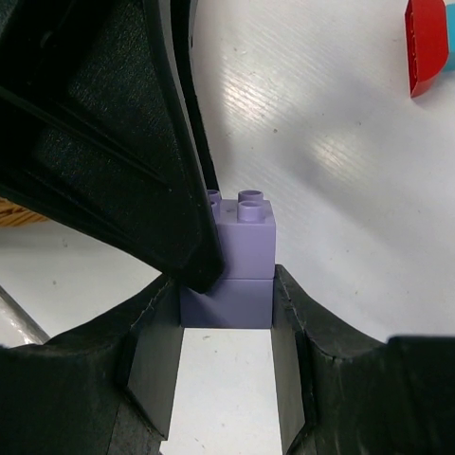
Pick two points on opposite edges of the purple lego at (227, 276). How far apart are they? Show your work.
Real span ≈ 4.6 cm
Edges: (225, 327), (231, 200)
Span in the image = √((231 - 225)² + (327 - 200)²) = 127 px
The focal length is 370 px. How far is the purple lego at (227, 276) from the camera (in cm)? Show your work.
Depth = focal length · real span / span in the image = 370 · 4.6 / 127 = 13.4 cm
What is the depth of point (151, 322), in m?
0.090
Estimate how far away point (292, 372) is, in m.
0.076
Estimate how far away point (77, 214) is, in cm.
10.3
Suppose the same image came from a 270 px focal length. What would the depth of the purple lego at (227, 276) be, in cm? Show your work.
Depth = focal length · real span / span in the image = 270 · 4.6 / 127 = 9.8 cm
